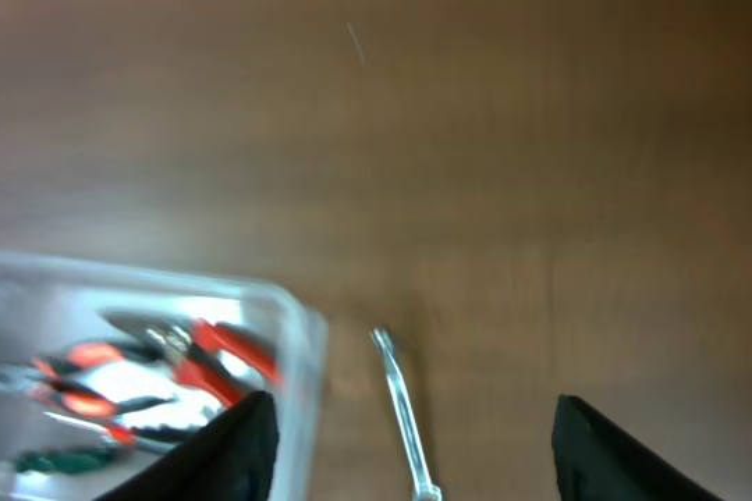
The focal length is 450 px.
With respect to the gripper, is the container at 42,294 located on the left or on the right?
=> left
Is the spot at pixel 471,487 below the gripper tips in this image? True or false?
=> true
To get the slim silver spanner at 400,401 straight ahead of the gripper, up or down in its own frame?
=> down
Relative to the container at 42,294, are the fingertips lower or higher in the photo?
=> lower
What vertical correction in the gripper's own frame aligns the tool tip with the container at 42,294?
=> 10.4 cm down
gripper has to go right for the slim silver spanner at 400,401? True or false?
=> false
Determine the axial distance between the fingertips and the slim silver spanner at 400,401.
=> about 16.6 cm
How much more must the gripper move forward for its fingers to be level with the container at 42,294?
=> about 22.6 cm
